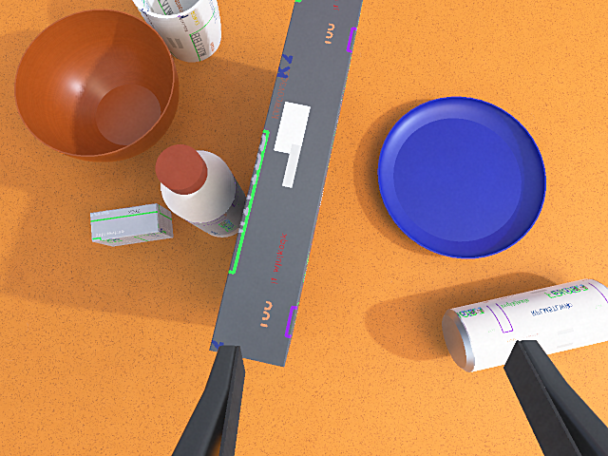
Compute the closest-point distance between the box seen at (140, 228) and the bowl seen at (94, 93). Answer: 0.04 m.
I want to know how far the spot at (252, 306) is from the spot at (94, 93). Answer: 0.30 m.
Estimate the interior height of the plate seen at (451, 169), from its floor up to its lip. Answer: 0.01 m.
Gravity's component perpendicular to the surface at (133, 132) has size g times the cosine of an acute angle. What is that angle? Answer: 0 deg.
